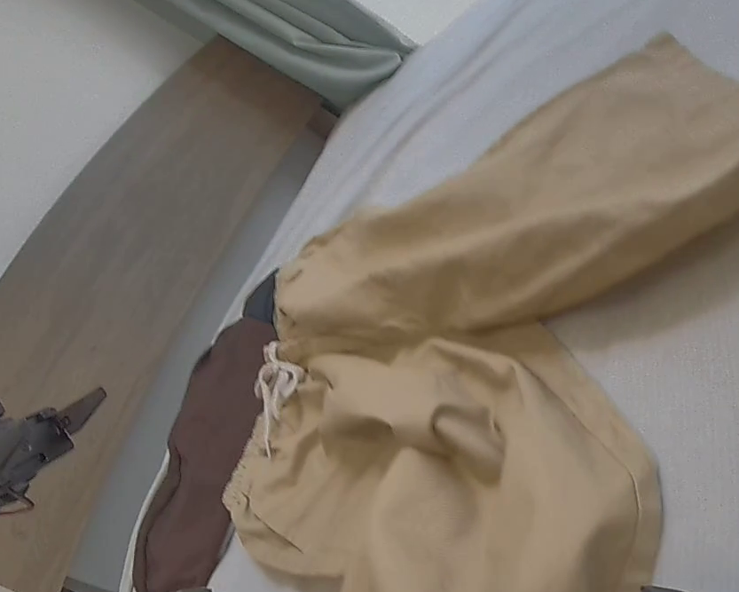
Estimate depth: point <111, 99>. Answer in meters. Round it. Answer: approximately 1.12 m
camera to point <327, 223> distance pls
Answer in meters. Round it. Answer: approximately 0.73 m
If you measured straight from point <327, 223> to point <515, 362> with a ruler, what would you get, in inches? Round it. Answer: approximately 22 in
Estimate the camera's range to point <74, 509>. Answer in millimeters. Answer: approximately 762 mm
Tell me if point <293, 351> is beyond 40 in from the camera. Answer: no
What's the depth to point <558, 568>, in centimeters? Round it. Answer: approximately 12 cm
